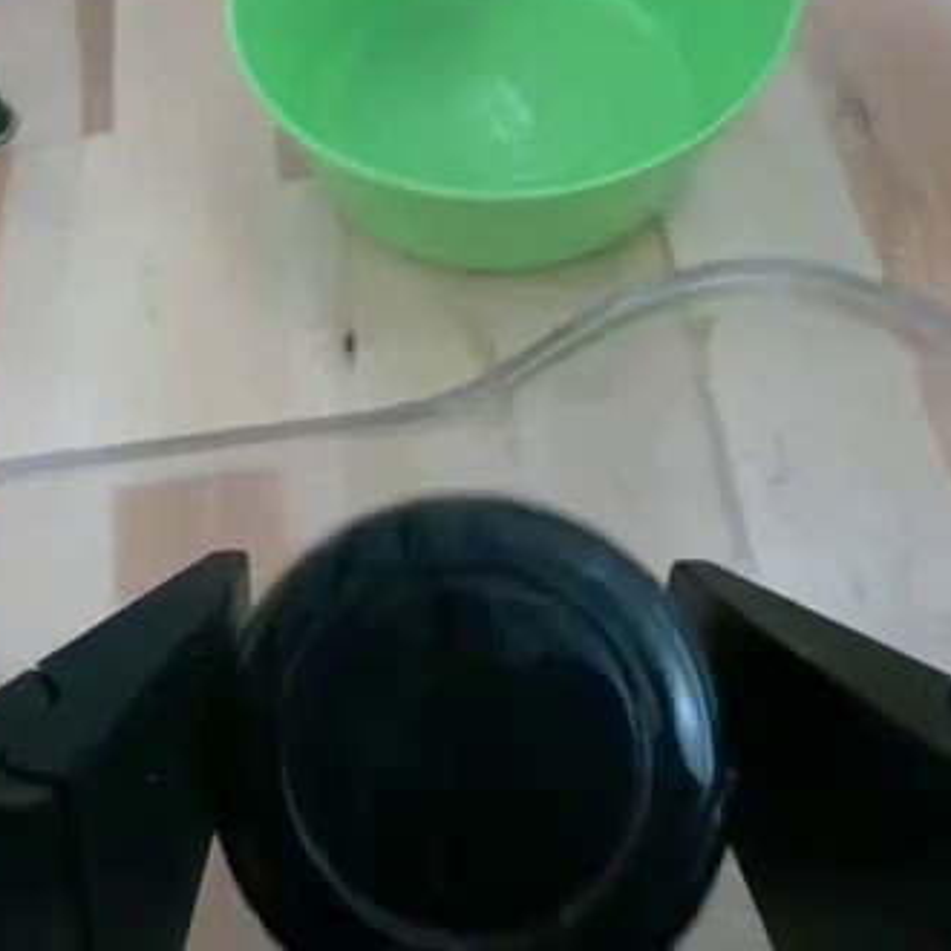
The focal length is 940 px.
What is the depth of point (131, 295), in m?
0.232
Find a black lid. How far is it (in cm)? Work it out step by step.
Pixel: (474, 776)
Edge pixels: (223, 724), (713, 724)
Span in pixels = 713 - 223 = 490 px
Actual span ≈ 4.2 cm
Distance from the camera = focal length · actual span / span in pixels = 940 · 4.2 / 490 = 8.1 cm
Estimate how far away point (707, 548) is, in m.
0.193
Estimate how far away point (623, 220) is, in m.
0.201
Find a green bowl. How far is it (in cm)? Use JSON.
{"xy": [499, 59], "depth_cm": 24.3}
